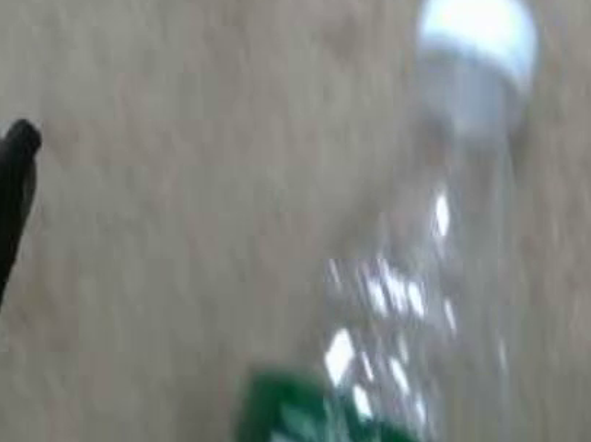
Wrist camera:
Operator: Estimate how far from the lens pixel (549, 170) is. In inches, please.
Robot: 8.0 inches.
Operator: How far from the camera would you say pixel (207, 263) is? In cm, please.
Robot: 20.2 centimeters.
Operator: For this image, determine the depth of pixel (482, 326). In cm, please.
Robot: 19.5 centimeters.
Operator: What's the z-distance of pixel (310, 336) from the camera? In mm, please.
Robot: 195 millimeters.
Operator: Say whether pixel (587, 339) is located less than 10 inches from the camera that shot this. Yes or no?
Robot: Yes.
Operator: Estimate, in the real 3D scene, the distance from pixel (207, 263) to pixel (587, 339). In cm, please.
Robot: 10.5 centimeters.
